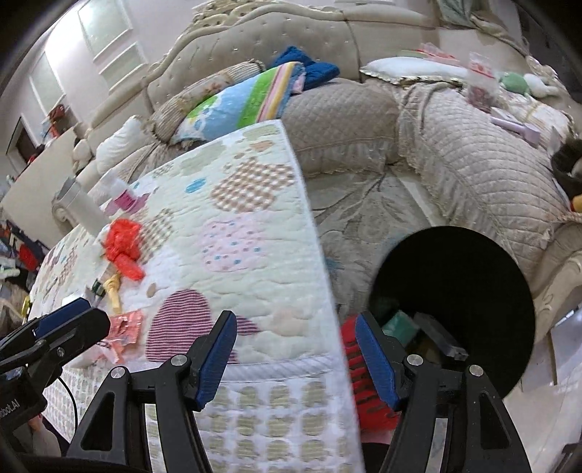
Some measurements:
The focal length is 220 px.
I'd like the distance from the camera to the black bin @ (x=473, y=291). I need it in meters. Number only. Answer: 0.221
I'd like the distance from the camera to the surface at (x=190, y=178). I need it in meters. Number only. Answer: 0.382
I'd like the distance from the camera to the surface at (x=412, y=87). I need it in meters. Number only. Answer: 0.714
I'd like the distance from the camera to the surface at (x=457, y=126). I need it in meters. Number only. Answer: 0.500
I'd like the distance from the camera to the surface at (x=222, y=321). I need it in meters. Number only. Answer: 0.105
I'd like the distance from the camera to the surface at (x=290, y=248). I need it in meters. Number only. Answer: 0.227
